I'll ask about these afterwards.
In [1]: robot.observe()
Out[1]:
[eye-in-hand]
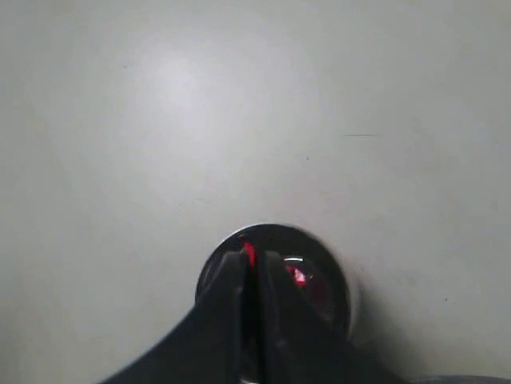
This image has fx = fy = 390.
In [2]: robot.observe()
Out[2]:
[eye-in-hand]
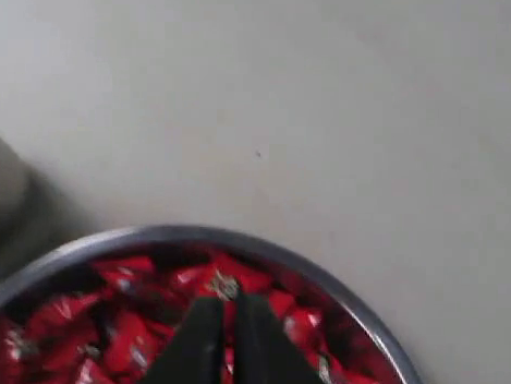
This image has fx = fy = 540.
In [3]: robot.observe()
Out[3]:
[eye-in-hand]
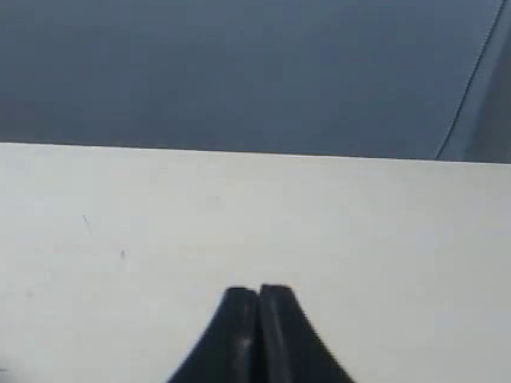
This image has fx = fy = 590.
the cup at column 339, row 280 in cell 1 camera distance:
16 centimeters
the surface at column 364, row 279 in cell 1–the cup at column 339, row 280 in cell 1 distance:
7 centimeters
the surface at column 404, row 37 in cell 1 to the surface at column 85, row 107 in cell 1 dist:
24 centimeters
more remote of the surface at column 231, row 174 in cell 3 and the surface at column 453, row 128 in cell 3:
the surface at column 453, row 128 in cell 3
